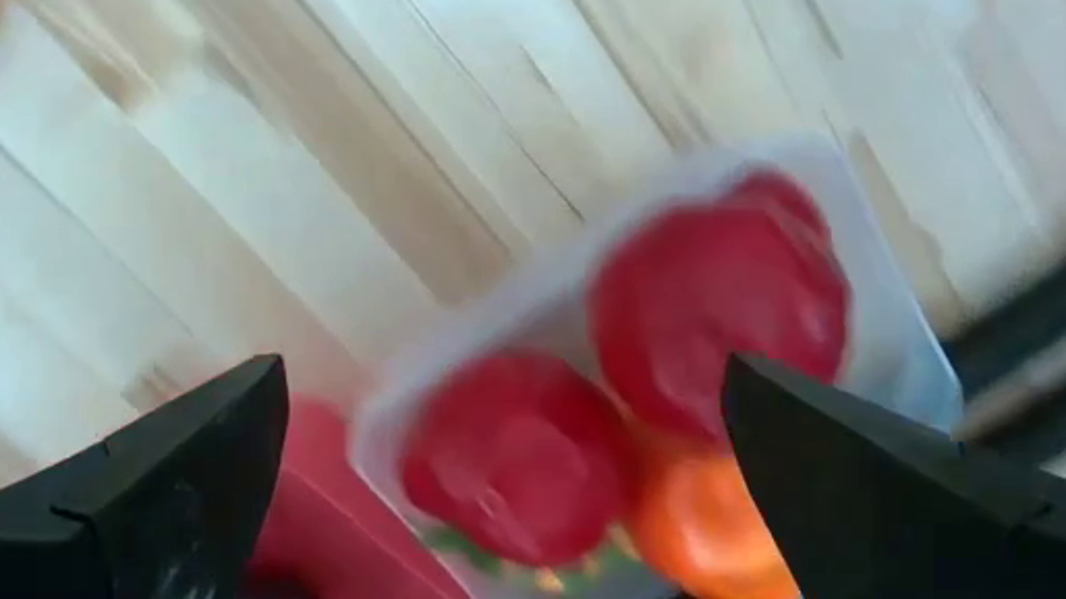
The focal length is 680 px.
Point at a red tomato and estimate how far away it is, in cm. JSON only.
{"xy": [515, 467], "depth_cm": 19.8}
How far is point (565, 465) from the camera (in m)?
0.20
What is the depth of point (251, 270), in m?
0.27
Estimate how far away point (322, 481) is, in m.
0.24
